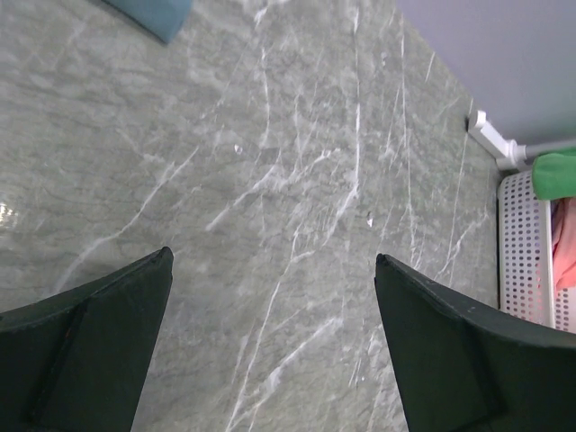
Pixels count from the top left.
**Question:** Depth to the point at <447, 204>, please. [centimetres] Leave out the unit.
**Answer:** 51.3

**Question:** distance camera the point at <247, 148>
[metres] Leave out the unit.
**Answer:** 0.272

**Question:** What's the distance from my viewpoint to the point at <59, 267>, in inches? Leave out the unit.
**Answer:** 7.2

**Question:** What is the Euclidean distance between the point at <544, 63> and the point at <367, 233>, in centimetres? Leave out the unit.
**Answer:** 42.3

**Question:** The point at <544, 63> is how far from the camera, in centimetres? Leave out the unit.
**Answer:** 52.7

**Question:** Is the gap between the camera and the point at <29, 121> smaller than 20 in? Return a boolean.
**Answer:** True

